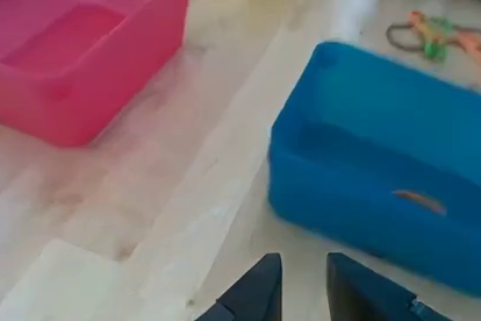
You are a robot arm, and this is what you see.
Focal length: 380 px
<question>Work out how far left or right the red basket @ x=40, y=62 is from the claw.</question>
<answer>Close to 19.8 cm to the left.</answer>
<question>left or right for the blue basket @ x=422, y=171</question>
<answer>My answer: right.</answer>
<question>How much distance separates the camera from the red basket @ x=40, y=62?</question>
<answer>The camera is 30.5 cm from the red basket @ x=40, y=62.</answer>
